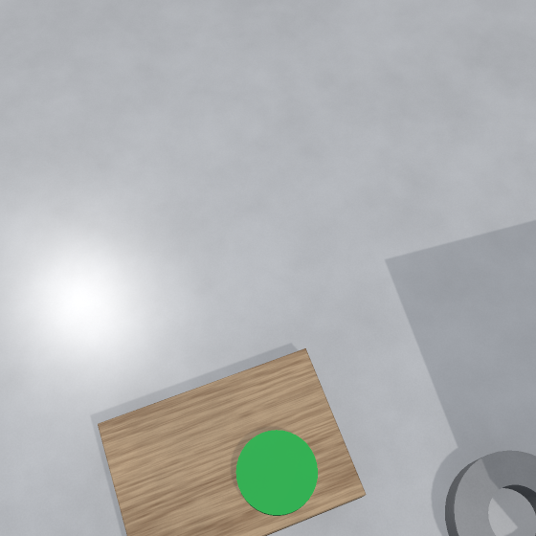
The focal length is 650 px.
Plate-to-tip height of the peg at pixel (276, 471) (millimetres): 8
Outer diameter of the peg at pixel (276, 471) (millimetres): 42
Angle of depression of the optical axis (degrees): 66
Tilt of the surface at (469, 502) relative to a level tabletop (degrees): 0
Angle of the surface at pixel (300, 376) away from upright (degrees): 90
